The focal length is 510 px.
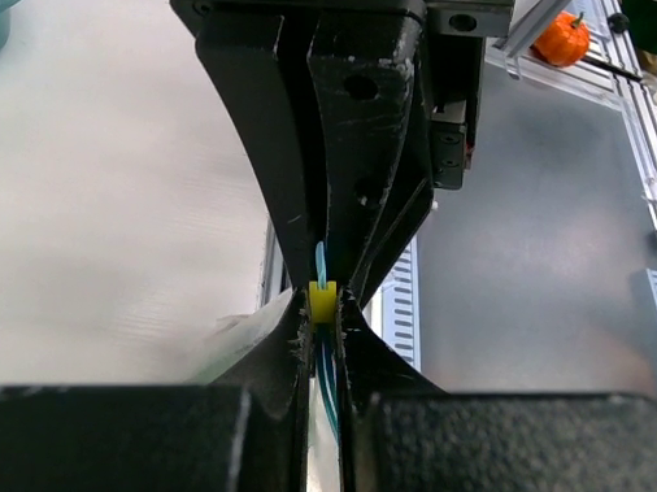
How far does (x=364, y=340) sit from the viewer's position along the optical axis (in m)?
0.105

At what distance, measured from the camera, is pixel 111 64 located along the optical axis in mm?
489

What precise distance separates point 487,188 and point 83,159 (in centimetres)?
43.3

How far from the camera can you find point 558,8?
2.201 ft

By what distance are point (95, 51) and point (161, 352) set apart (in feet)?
1.002

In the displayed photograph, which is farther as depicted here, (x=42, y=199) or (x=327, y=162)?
(x=42, y=199)

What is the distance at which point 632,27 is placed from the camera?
3.894ft

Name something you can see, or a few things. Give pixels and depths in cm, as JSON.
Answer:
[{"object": "yellow slider", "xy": [322, 300], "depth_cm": 13.7}]

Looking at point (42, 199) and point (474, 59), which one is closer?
point (474, 59)

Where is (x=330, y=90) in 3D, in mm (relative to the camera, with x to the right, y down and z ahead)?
(0, -36, 116)

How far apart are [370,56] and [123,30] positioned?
0.494 meters

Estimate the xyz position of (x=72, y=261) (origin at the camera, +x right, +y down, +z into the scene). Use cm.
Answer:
(-20.1, 1.2, 39.7)

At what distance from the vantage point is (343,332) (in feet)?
0.363

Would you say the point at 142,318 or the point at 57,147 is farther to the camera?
the point at 57,147

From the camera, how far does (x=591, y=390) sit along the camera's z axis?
525 mm

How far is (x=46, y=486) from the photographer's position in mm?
31

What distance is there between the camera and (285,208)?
0.156m

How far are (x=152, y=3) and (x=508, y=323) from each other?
0.509 m
